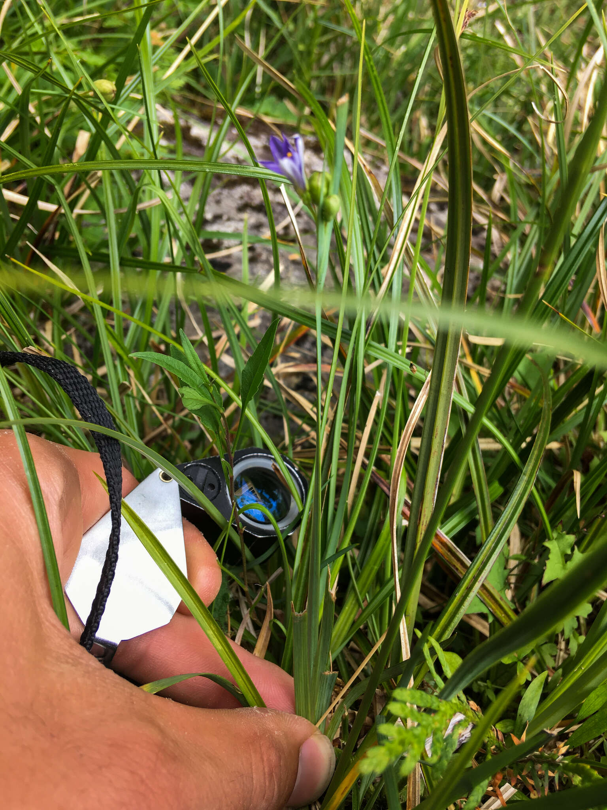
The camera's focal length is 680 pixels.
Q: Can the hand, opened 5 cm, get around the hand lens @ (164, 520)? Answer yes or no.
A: yes
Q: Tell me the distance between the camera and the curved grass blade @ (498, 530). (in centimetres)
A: The curved grass blade @ (498, 530) sits about 14.0 cm away.
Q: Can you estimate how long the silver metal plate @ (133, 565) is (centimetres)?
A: Around 3.6 cm long.
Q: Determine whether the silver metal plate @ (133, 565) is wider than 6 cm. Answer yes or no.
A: no
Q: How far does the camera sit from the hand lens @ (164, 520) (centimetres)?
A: The hand lens @ (164, 520) sits about 15.0 cm away.
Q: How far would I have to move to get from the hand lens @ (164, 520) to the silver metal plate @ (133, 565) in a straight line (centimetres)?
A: Best guess: 1.2 cm.
